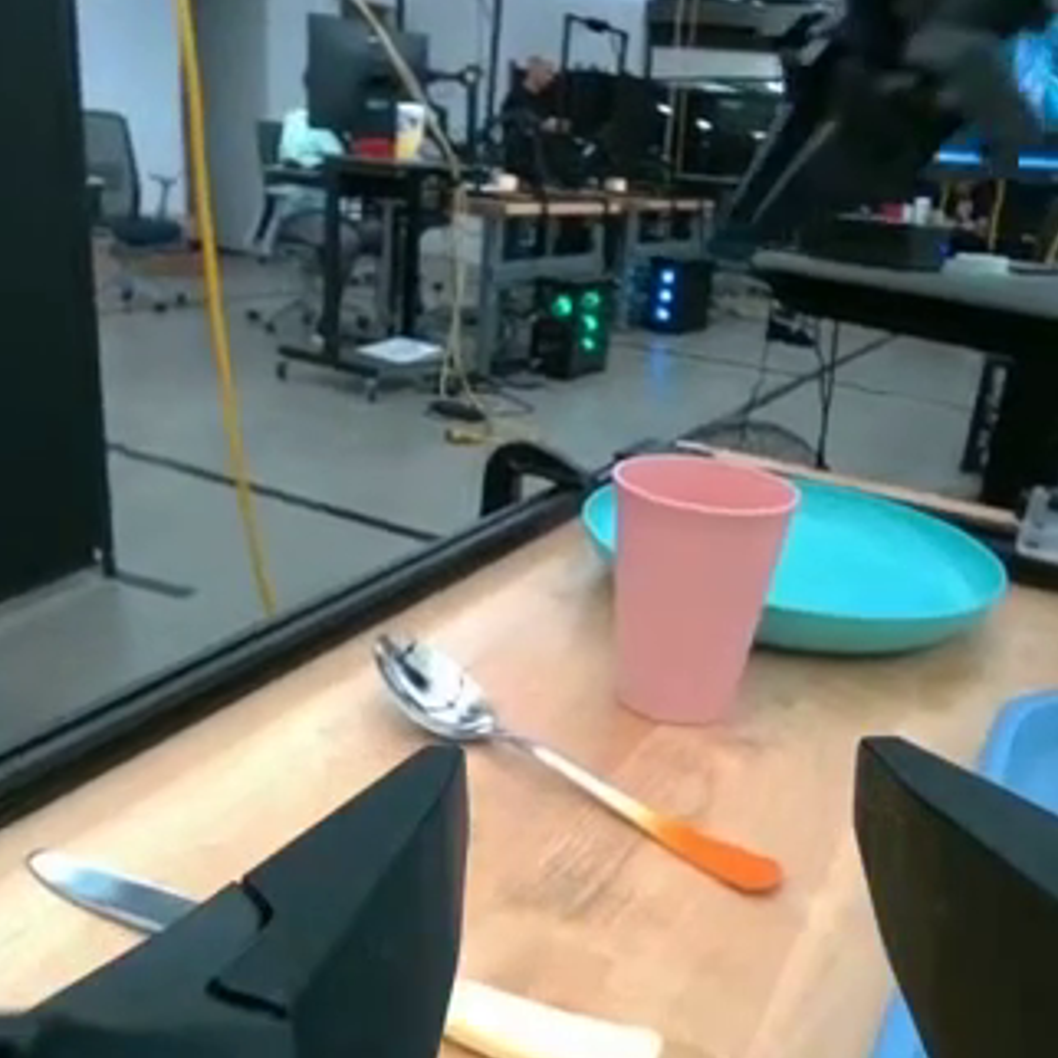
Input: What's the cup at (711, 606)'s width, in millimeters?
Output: 66 mm
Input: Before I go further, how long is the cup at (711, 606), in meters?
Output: 0.124 m
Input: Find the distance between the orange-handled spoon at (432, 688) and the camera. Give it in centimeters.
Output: 45.7 cm
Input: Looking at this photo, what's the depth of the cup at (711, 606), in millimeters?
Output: 462 mm
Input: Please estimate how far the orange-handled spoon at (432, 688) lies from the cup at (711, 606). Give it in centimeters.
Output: 12.6 cm
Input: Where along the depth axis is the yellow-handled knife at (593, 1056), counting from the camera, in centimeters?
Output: 29.2 cm
